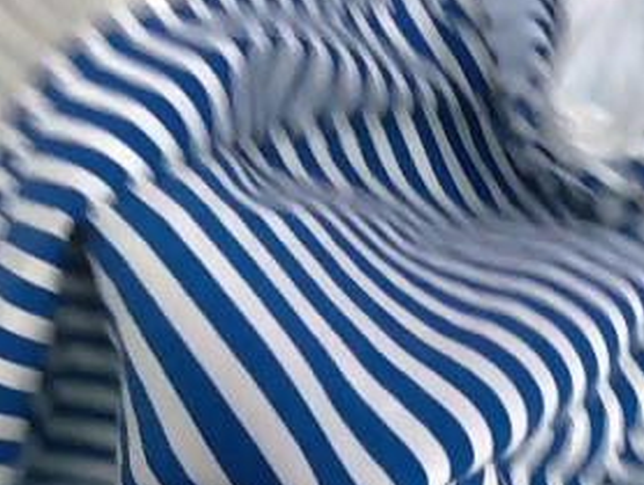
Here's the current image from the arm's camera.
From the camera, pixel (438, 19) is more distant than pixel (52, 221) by 6.3 centimetres.
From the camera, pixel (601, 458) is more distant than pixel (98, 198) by 2.2 centimetres.
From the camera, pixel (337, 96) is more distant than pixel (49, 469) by 2.6 centimetres.
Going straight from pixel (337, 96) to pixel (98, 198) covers 5.7 centimetres.
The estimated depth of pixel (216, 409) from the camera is 11.4 centimetres.
